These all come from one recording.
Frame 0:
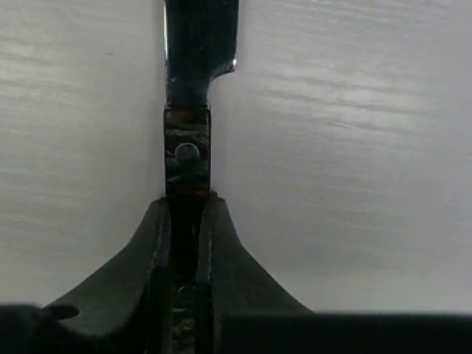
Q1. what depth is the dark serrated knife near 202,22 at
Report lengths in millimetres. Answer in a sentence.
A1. In this image, the depth of the dark serrated knife near 202,22 is roughly 123 mm.

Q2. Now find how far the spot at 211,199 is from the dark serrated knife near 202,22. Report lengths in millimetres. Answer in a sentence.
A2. The 3D distance between the dark serrated knife near 202,22 and the spot at 211,199 comes to 47 mm.

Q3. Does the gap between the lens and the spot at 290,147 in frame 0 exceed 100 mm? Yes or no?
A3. Yes.

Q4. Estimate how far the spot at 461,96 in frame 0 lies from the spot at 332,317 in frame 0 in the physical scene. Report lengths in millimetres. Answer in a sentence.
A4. The actual distance between the spot at 332,317 in frame 0 and the spot at 461,96 in frame 0 is close to 127 mm.

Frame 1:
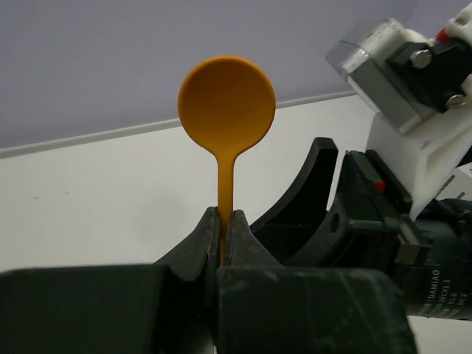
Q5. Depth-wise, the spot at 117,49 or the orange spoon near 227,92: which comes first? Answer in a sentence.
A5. Of the spot at 117,49 and the orange spoon near 227,92, the shallower in depth is the orange spoon near 227,92.

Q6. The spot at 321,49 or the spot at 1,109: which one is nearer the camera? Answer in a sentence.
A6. Of the two, the spot at 321,49 and the spot at 1,109, the one nearest the camera is the spot at 1,109.

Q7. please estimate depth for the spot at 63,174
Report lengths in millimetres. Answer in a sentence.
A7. Seen from the camera, the spot at 63,174 lies at a depth of 574 mm.

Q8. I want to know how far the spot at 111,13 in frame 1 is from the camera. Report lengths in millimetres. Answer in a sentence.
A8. The range from the camera to the spot at 111,13 in frame 1 is 537 mm.

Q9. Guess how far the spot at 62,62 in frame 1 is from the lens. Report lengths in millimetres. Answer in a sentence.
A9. Looking through the camera, the spot at 62,62 in frame 1 is about 561 mm away.

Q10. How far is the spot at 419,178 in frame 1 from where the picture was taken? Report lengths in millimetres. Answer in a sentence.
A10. Relative to the camera, the spot at 419,178 in frame 1 sits at a depth of 119 mm.

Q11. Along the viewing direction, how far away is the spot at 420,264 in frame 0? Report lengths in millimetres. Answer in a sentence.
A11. The spot at 420,264 in frame 0 appears at a camera distance of 171 mm.

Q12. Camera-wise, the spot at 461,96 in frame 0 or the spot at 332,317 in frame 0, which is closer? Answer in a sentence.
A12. Comparing the spot at 461,96 in frame 0 and the spot at 332,317 in frame 0, the smaller distance from the camera belongs to the spot at 332,317 in frame 0.

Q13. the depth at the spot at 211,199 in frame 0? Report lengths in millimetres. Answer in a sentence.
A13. From the lens, the spot at 211,199 in frame 0 is about 142 mm away.

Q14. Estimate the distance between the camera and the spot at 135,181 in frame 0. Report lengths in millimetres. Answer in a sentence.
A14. The range from the camera to the spot at 135,181 in frame 0 is 145 mm.

